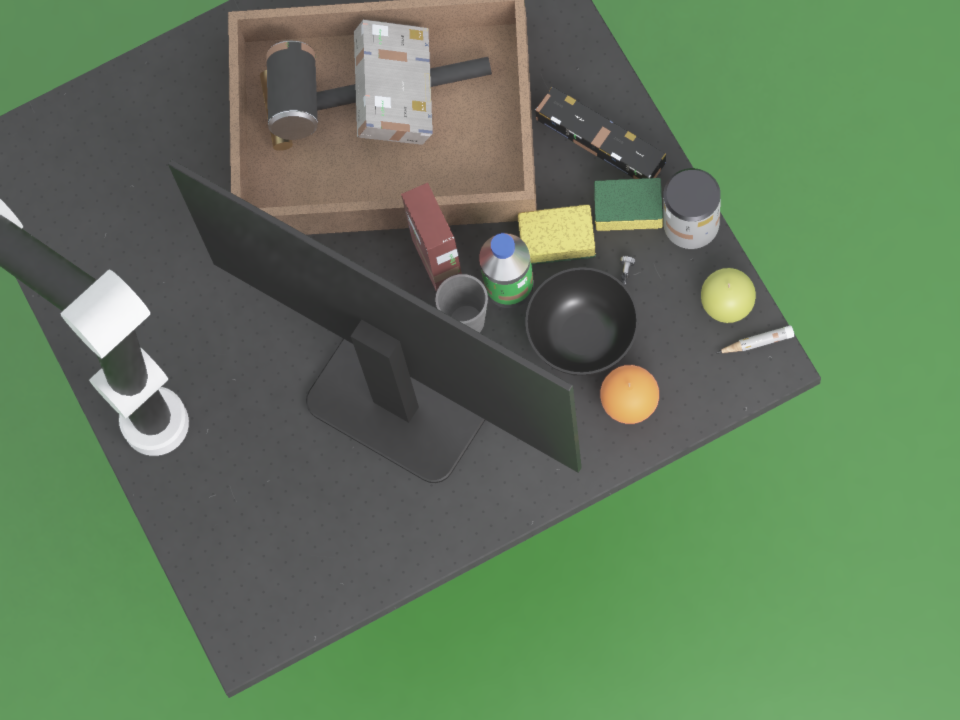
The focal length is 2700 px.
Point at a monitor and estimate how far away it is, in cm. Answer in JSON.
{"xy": [397, 343], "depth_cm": 327.3}
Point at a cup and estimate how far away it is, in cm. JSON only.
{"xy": [463, 300], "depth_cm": 356.2}
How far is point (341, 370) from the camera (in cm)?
355.3
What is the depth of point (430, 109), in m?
3.63
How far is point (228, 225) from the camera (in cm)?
325.4
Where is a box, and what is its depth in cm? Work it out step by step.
Pixel: (392, 82)
Edges: (391, 23), (395, 141)
Size in the image = √((395 − 391)² + (141 − 23)²) = 118 px
Physical size ≈ 16.4 cm
Depth = focal length × physical size / size in the image = 2700 × 16.4 / 118 = 375.3 cm
